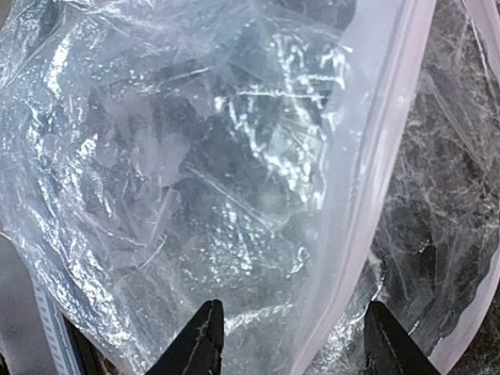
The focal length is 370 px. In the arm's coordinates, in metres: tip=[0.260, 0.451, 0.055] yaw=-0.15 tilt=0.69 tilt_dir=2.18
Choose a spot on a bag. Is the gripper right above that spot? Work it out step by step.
Bag: at (194, 127)
Where the gripper would land: (337, 284)
Offset right in the picture ≈ -0.072 m
Offset up in the picture ≈ 0.058 m
Picture right, in the arm's axes = (cos(yaw), sin(yaw)) = (cos(-0.15), sin(-0.15)) = (0.989, -0.149)
Picture up, in the arm's axes = (-sin(yaw), cos(yaw)) = (0.149, 0.989)
Move = offset right × picture right + offset up × picture up = -0.072 × (0.989, -0.149) + 0.058 × (0.149, 0.989) = (-0.063, 0.068) m
Goal = tip + move = (0.260, 0.451) + (-0.063, 0.068) = (0.197, 0.519) m
Length of the move = √((-0.063)² + 0.068²) = 0.093 m
Lined up (within 0.02 m)? 0.093 ≥ 0.02, so no
